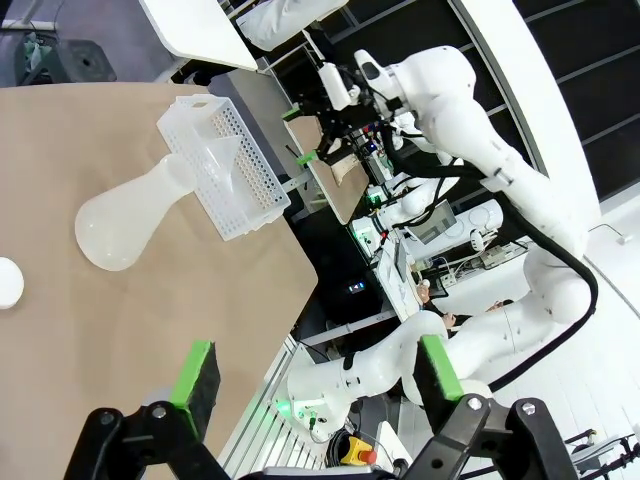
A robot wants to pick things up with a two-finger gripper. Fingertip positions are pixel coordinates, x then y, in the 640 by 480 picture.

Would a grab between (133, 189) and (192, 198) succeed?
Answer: Yes

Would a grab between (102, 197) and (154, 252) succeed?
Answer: No

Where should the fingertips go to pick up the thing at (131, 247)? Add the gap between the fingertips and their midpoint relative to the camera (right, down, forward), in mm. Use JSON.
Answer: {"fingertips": [[136, 162], [184, 215]], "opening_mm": 81, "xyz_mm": [-172, -61, 365]}

